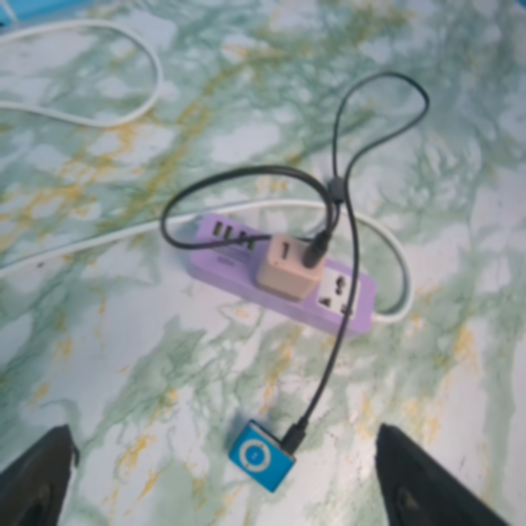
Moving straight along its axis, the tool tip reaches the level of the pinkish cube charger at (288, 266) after 135 mm.
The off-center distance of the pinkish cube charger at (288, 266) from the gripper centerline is 50 mm right.
